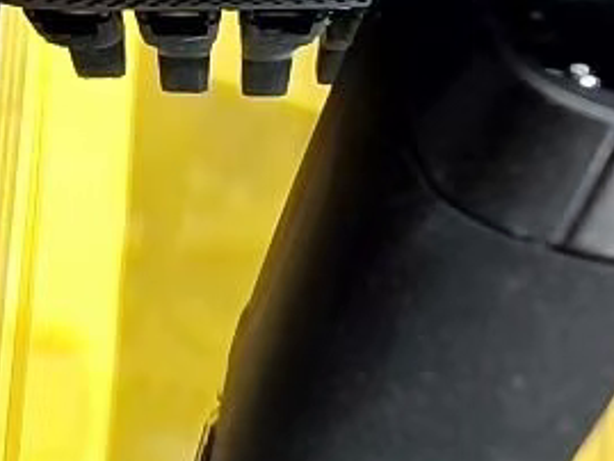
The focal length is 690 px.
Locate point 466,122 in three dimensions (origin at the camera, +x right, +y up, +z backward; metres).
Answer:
(0.013, 0.009, -0.059)

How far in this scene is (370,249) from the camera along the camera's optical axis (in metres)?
0.066

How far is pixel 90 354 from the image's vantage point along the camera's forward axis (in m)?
0.476

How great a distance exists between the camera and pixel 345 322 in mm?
70

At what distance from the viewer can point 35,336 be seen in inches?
17.34

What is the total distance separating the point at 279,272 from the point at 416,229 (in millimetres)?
19

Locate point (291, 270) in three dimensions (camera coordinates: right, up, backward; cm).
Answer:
(-0.2, -0.4, -7.4)

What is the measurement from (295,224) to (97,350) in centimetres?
44.1

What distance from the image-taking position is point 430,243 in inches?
2.51

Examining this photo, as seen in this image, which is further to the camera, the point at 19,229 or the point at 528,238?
the point at 19,229

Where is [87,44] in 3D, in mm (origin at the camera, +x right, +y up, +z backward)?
(-52, 44, -157)

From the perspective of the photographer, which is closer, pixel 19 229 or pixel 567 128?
pixel 567 128

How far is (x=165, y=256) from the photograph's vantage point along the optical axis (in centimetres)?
51.9

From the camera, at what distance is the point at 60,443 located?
46.3 centimetres

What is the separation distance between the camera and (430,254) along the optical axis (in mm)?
64

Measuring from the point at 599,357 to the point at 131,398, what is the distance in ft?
1.563

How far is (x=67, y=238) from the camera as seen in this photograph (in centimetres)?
45.4

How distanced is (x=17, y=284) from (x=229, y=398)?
385 mm

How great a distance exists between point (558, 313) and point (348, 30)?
0.296ft
